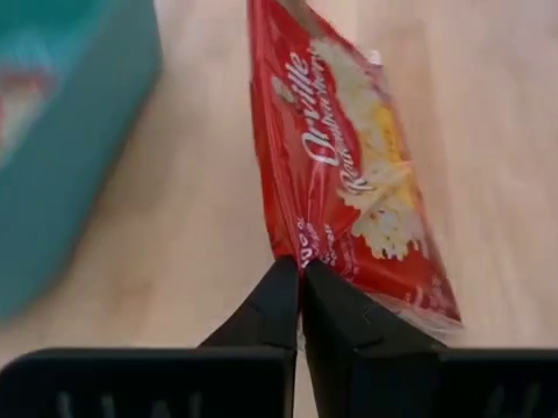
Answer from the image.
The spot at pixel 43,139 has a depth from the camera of 0.155 m.
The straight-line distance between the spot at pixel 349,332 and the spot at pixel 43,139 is 0.153 m.
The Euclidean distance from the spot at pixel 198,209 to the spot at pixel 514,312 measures 0.161 m.
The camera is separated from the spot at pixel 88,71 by 0.182 m.
